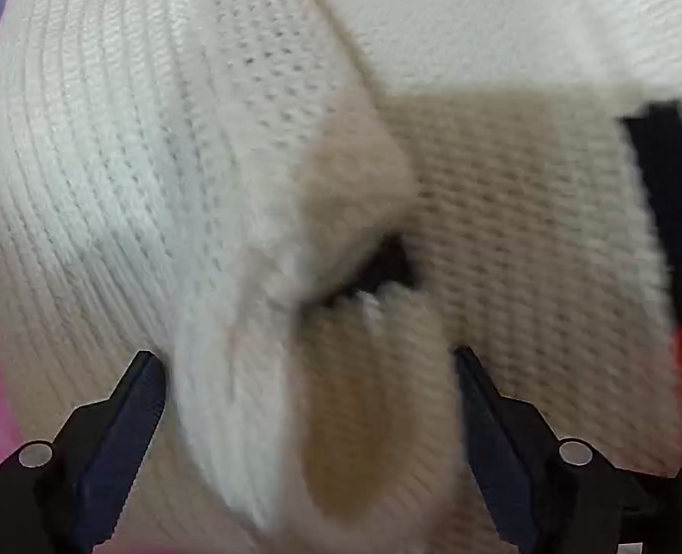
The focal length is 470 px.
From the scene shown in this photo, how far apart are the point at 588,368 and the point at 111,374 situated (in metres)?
0.133

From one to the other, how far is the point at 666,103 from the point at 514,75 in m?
0.050

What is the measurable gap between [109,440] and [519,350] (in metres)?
0.104

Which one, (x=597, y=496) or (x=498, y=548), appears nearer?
(x=597, y=496)

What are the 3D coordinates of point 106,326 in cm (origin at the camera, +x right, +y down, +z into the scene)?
(-6.5, 1.5, 12.1)

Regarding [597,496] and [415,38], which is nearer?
[597,496]

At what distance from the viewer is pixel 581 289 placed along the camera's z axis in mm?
117

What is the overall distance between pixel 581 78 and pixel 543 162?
31 mm

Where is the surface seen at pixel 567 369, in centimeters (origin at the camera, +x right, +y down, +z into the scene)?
(6.3, 2.6, 11.8)

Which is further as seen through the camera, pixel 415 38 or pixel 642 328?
pixel 415 38

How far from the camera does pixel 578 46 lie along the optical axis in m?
0.122

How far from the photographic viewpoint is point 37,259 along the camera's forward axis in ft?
0.401

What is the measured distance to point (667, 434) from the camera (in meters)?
0.103

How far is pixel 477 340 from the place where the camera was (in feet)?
0.421

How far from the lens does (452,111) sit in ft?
0.448

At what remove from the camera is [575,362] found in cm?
11.7

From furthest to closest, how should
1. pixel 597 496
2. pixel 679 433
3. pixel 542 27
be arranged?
pixel 542 27 > pixel 679 433 > pixel 597 496

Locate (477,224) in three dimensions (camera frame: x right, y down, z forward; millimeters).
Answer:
(39, -14, 131)

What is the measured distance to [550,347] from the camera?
0.396 ft

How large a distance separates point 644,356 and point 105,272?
15.1 cm

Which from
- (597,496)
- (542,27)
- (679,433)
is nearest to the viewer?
(597,496)

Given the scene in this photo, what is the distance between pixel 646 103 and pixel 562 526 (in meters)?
0.117

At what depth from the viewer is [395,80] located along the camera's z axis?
0.145 metres
